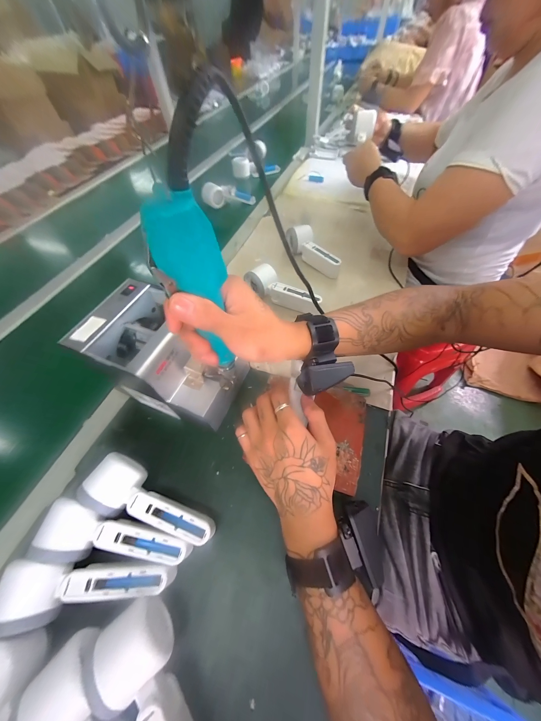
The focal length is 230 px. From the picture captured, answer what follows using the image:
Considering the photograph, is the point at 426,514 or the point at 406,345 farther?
the point at 426,514

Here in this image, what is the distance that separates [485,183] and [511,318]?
0.988 ft

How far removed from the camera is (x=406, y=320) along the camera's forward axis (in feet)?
0.937

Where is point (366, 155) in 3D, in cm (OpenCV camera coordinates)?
(20.6, -44.3, 50.1)

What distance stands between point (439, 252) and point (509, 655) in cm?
65.9

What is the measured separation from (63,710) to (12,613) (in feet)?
0.298

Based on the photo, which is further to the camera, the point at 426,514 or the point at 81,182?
the point at 81,182

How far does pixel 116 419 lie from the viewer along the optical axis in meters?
0.357

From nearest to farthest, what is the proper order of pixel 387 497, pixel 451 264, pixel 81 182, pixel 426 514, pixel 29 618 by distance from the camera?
pixel 29 618 < pixel 426 514 < pixel 387 497 < pixel 451 264 < pixel 81 182

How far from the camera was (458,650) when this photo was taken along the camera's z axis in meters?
0.318

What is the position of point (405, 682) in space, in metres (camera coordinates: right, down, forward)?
(0.108, 0.260, 0.187)

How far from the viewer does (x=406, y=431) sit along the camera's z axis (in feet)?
1.563

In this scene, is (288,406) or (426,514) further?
(426,514)

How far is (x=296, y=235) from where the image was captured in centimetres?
54.2

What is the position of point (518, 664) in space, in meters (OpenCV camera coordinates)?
(0.279, 0.343, 0.262)

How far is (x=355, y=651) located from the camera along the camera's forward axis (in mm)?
192

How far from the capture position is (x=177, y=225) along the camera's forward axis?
5.69 inches

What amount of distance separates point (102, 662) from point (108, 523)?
105mm

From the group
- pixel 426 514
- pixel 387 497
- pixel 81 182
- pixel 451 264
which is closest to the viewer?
pixel 426 514

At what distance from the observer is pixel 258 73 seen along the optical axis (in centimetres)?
184.7

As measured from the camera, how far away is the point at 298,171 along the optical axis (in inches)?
31.91

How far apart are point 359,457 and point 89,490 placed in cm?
31.9

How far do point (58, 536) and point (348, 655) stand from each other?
29.9 centimetres
